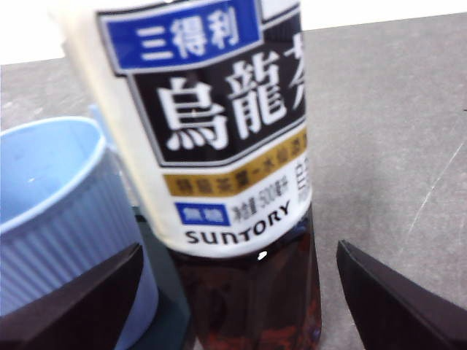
Question: What tool-frame translation puts the tip on the dark oolong bottle near (195, 80)? (Unit: centimeters)
Answer: 1.1 left, then 6.5 up, then 2.9 back

Question: From the wrist camera view, how far is the blue cup near (68, 218) from the fingertips? (Unit: centimeters) Number only.
Answer: 6.4

